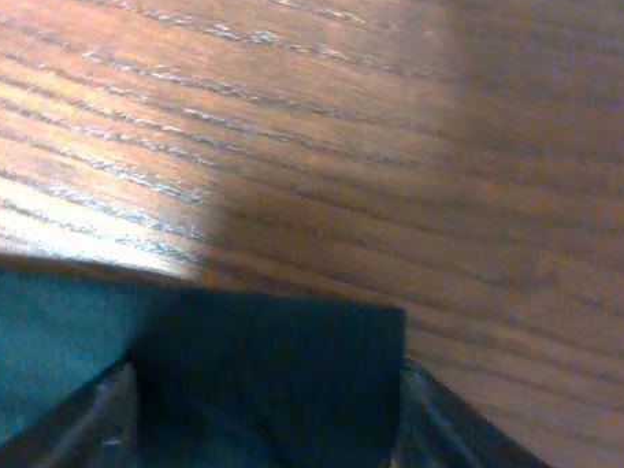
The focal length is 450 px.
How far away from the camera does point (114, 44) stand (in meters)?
0.090

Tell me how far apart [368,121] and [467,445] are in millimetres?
63

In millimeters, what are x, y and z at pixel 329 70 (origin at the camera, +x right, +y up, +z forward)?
(3, 35, 95)

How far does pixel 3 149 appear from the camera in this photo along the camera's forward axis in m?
0.090

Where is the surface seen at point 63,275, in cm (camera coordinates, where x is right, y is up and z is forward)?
(-5.5, -0.9, 9.3)

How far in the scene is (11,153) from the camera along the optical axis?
0.296ft

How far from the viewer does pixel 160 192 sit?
0.308ft

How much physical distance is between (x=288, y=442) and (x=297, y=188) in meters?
0.057

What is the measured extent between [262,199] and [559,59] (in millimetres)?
69

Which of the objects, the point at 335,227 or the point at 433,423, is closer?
the point at 433,423

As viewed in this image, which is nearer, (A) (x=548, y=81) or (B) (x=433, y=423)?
(B) (x=433, y=423)

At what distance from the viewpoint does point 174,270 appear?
0.313ft

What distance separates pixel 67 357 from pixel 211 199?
0.158 feet

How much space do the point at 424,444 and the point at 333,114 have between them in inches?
2.61

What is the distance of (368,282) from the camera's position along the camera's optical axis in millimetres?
99

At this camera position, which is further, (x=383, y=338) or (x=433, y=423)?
(x=383, y=338)

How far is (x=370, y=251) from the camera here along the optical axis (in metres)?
0.099

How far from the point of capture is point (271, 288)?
97mm

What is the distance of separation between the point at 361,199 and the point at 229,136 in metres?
0.032

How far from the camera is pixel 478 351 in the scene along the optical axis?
0.102 metres

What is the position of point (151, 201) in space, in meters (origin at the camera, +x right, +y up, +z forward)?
(-0.035, 0.007, 0.094)
